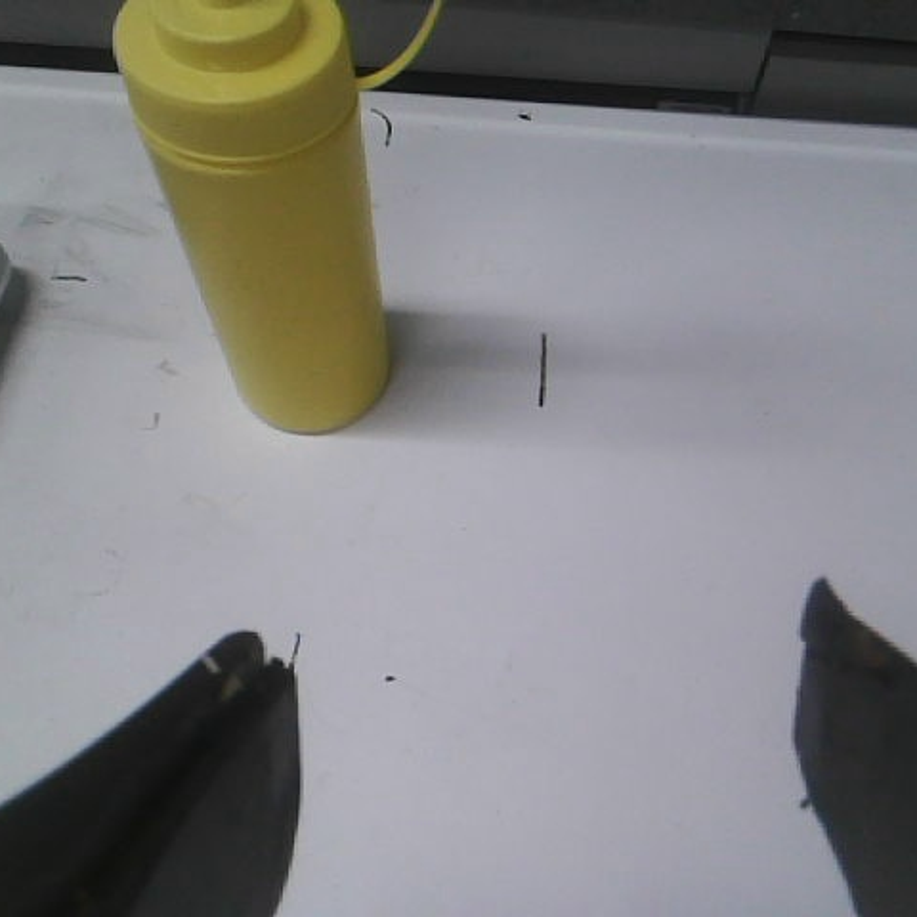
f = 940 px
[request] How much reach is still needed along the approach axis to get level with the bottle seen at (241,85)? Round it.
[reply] 16 centimetres
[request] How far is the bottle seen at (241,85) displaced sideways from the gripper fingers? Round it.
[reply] left by 8 centimetres
